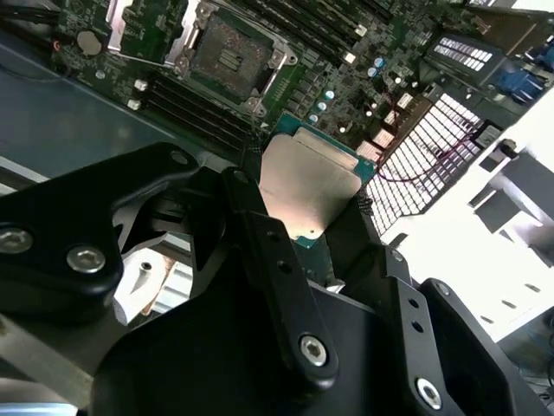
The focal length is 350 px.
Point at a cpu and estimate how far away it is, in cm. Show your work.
Location: (312, 186)
Edges: (265, 150), (341, 212)
Size in the image = sqrt((341 - 265)^2 + (212 - 150)^2) = 98 px
True size ≈ 4.3 cm
Distance = focal length * true size / size in the image = 350 * 4.3 / 98 = 15.4 cm
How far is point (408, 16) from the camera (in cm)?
28.2
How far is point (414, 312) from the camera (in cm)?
8.7
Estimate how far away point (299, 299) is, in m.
0.071
